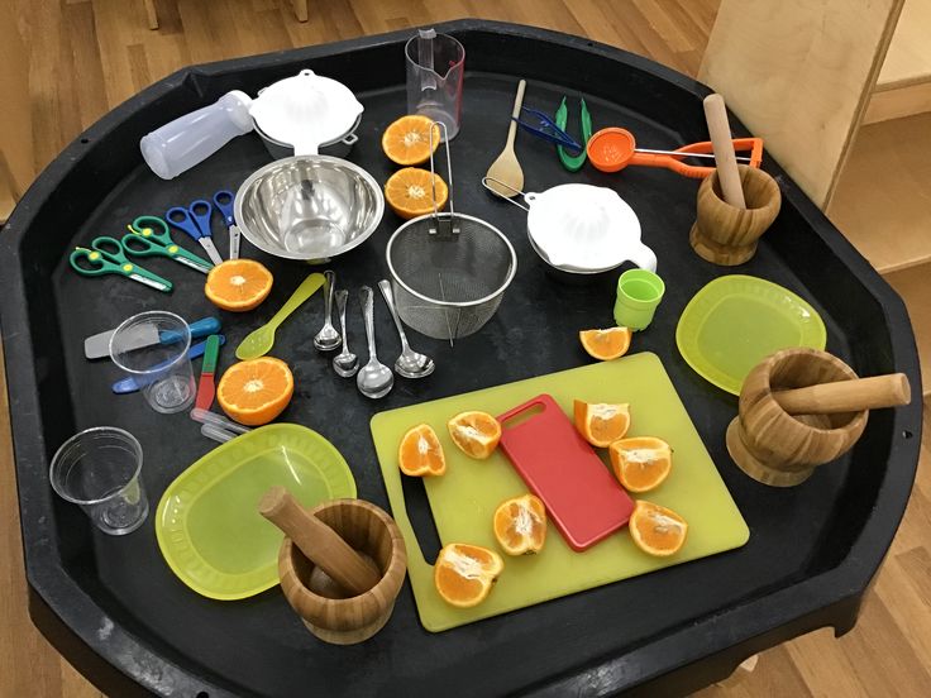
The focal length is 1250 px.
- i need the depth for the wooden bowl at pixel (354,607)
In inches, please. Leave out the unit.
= 44.6
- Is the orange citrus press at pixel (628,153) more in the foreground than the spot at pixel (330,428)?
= no
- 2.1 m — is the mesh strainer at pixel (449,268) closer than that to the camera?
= yes
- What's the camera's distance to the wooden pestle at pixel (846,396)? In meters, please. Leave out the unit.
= 1.220
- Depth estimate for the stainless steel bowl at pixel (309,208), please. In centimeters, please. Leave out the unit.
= 149.4
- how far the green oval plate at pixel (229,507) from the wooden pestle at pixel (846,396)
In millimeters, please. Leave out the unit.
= 625
